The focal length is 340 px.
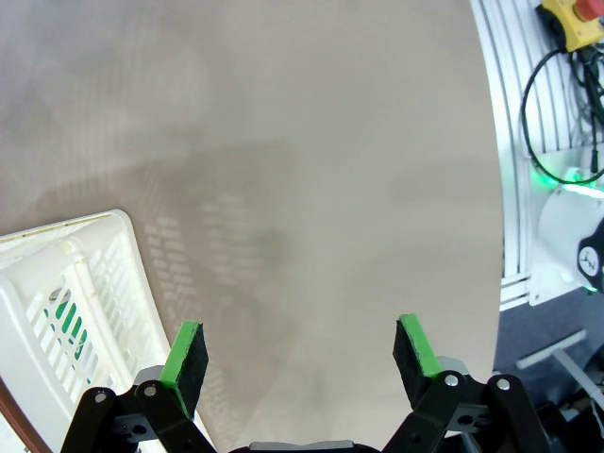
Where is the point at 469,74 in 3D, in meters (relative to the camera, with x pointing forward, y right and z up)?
(0.251, 0.146, 0.137)

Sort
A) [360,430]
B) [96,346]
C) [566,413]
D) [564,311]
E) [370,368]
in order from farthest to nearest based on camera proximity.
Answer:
[566,413] > [564,311] > [360,430] > [370,368] > [96,346]

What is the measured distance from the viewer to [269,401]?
13.91 inches

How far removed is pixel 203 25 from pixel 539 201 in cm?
47.7

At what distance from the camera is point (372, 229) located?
29.3cm

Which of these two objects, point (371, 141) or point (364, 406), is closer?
point (371, 141)

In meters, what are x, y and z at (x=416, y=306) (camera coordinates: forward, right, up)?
(0.315, 0.112, -0.072)

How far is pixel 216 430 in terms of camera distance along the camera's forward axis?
373 mm

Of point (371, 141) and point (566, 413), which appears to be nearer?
point (371, 141)

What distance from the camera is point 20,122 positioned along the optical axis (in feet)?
0.856

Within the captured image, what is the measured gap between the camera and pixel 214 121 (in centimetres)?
26.6

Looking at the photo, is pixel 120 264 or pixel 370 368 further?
pixel 370 368

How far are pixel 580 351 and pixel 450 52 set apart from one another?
2.010m

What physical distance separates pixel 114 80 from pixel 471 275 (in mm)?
381

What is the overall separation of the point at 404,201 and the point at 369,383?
0.200m

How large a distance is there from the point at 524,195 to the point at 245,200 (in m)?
0.384

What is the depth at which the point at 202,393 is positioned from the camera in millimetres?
353

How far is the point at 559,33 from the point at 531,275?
0.368m

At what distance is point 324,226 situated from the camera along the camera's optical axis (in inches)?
11.51

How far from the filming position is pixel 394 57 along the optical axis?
250mm

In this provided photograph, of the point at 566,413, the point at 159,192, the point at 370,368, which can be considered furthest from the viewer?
the point at 566,413

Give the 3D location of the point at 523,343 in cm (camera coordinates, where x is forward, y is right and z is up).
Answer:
(134.1, 106.3, -53.7)

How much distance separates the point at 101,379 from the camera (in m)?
0.227
